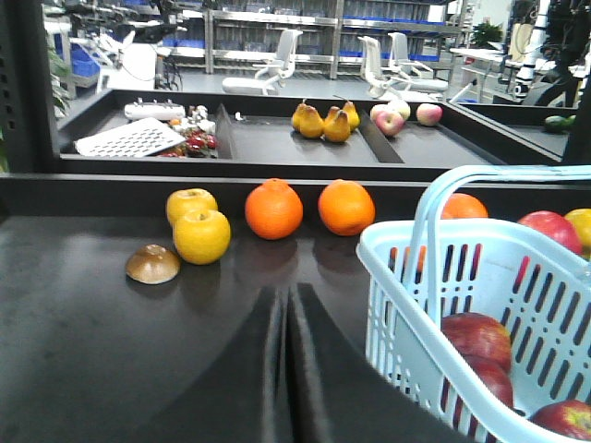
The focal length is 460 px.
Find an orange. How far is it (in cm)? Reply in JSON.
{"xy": [273, 208], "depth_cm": 70.5}
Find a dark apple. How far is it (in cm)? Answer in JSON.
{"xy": [567, 417], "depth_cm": 33.8}
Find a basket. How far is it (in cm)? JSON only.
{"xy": [500, 269], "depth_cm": 49.2}
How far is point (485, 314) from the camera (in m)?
0.510
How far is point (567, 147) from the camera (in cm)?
91.9
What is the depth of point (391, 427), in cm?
6.0
